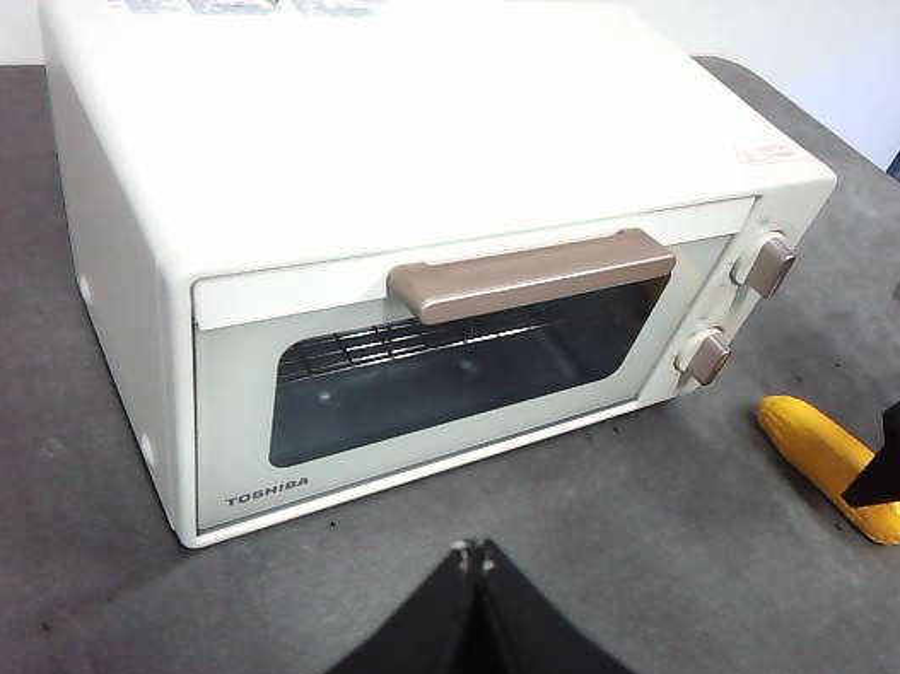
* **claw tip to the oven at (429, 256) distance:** 8.0 inches
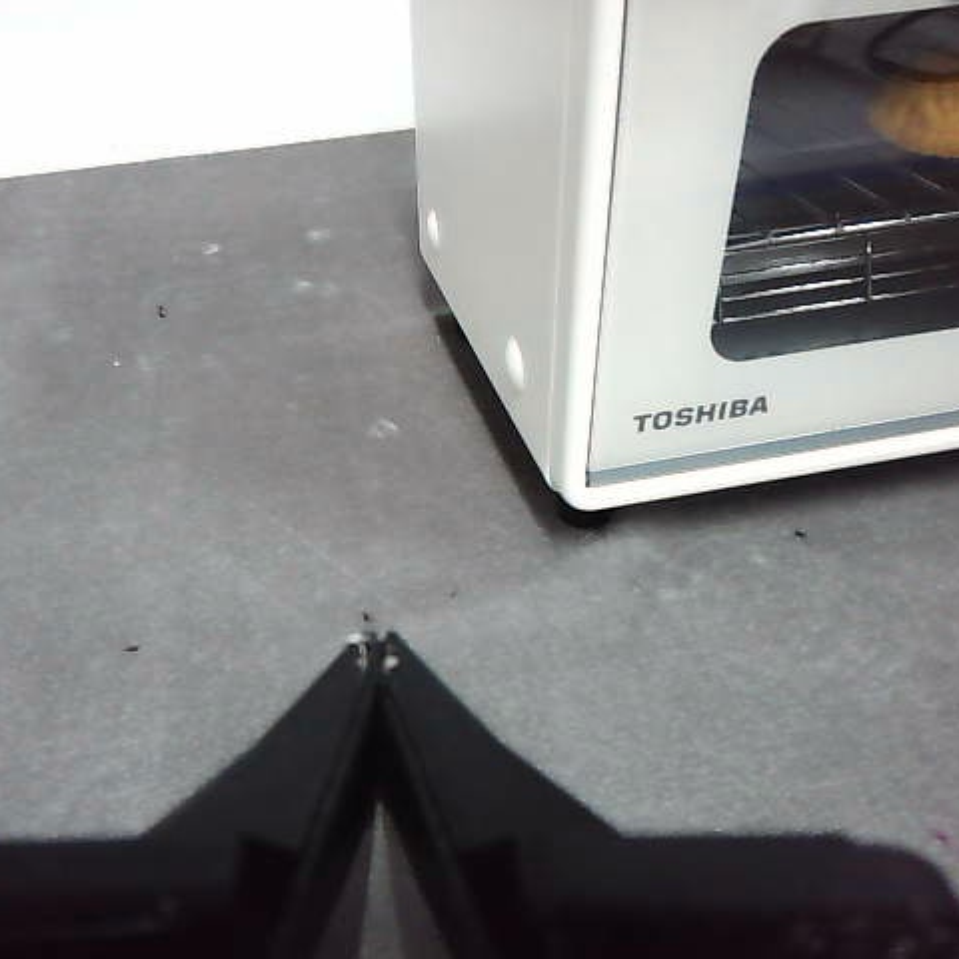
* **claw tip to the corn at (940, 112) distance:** 9.3 inches
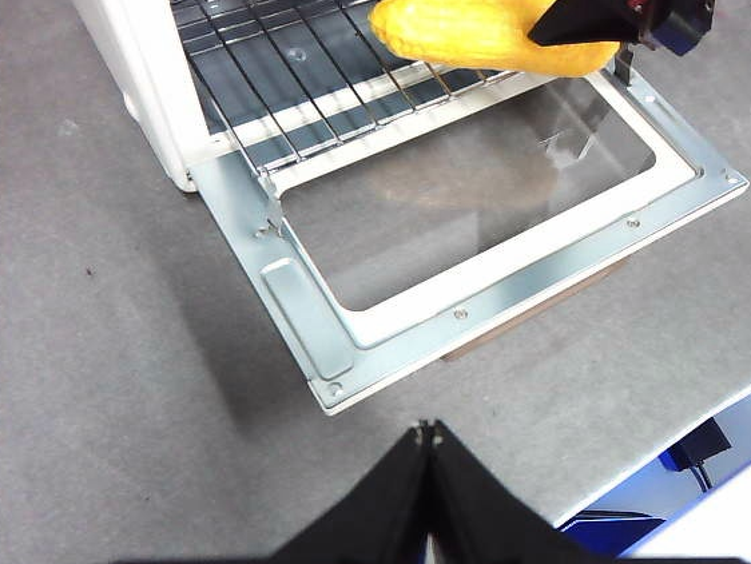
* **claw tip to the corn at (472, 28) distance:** 10.5 inches
